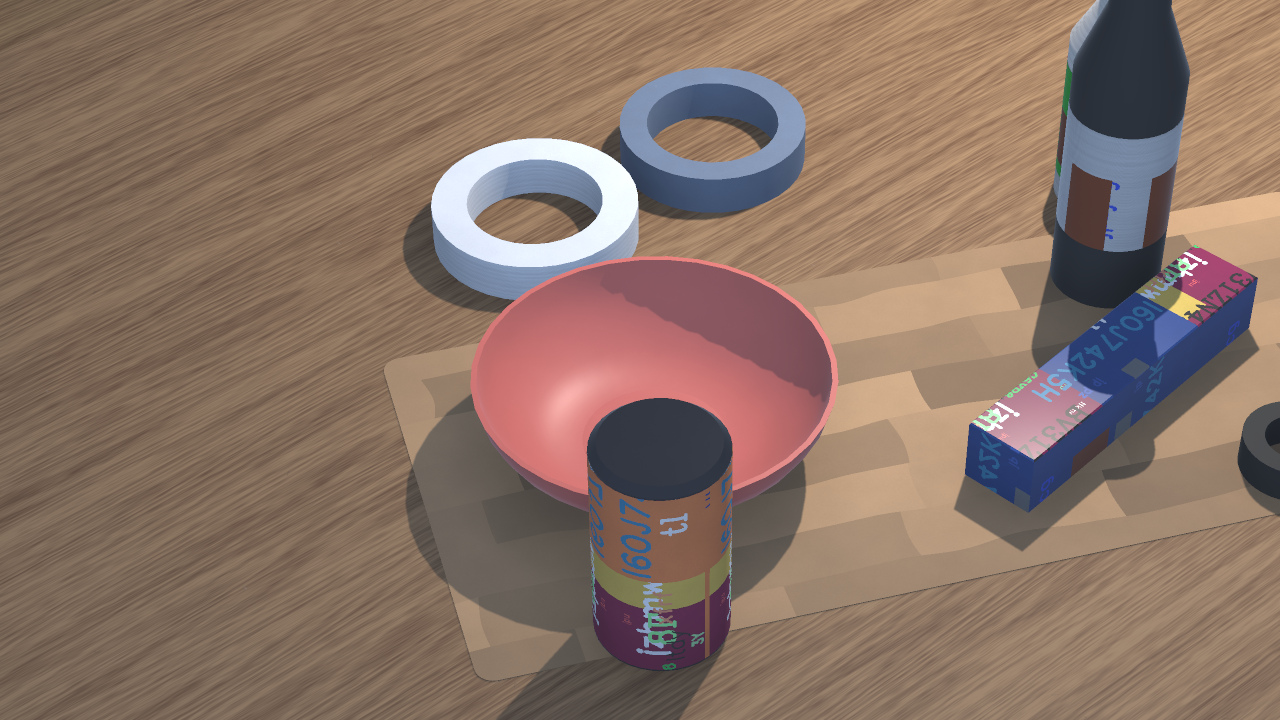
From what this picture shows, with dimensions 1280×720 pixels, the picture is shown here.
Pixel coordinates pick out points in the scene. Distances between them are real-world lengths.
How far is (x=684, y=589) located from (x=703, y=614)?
2.4 cm

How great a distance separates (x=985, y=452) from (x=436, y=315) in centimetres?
31.6

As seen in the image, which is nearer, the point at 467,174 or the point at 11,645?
the point at 11,645

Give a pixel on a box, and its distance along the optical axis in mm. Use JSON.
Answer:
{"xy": [1109, 378], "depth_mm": 1377}

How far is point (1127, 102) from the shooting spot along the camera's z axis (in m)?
1.381

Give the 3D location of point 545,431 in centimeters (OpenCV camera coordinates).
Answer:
(-4.9, 3.7, 139.5)

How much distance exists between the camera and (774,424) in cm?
139.2

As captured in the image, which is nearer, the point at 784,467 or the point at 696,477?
the point at 696,477

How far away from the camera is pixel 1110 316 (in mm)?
1412

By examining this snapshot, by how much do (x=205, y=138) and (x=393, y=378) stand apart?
0.811 ft

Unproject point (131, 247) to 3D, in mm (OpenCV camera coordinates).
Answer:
(-286, -63, 1524)

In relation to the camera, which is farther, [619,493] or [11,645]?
[11,645]

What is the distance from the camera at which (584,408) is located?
55.61 inches

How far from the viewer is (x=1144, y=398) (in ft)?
4.585

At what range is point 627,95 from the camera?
162.5cm

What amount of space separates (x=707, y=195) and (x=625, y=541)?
35.7cm

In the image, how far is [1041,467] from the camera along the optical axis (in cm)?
134.2

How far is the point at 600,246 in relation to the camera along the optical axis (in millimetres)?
1482
